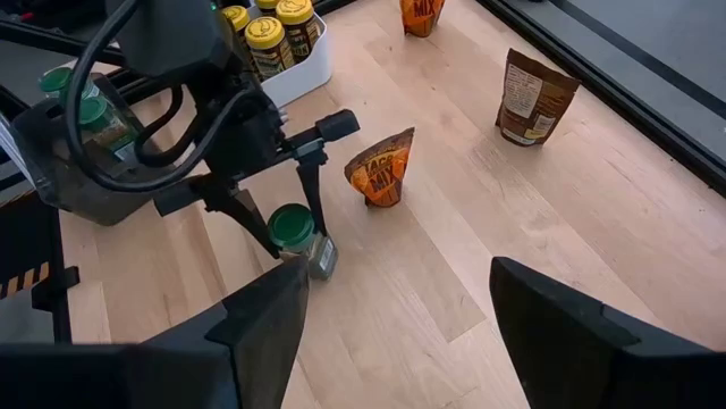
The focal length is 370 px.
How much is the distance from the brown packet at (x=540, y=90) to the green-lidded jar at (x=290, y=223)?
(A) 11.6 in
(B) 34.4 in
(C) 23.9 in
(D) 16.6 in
A
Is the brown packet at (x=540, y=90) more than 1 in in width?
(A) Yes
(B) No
A
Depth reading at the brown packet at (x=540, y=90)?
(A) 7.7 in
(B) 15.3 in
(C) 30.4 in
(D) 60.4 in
B
